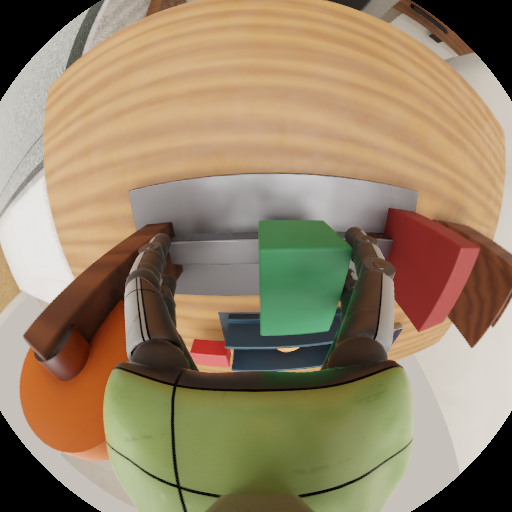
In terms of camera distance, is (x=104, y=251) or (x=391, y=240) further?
(x=104, y=251)

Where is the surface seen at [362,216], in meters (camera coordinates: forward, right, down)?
(0.191, 0.130, -0.048)

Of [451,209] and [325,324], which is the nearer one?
[325,324]

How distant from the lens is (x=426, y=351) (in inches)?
27.42

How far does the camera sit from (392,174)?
17.5 cm

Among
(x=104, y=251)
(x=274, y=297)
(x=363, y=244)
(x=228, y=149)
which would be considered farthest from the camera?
(x=104, y=251)

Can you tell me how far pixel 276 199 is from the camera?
185mm

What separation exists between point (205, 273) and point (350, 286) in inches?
6.93

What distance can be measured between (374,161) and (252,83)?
172mm

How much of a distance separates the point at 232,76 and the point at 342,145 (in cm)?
15.1

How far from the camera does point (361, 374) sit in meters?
0.028

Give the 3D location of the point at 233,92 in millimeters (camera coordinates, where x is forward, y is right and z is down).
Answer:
(140, -25, -180)

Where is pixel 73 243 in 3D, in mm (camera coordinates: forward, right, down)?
(226, -362, -25)

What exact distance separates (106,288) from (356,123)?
29.0 centimetres

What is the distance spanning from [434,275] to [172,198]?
0.288 metres

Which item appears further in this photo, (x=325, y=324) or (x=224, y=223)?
(x=224, y=223)

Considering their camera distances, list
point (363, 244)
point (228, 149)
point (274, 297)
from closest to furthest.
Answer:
point (363, 244) < point (274, 297) < point (228, 149)

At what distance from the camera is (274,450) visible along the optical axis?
0.016m

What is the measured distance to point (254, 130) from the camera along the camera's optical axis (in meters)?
0.163

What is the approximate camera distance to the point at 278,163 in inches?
7.10

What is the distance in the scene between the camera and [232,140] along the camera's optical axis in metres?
0.168

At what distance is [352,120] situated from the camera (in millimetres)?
149

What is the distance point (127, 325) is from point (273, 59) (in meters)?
0.265
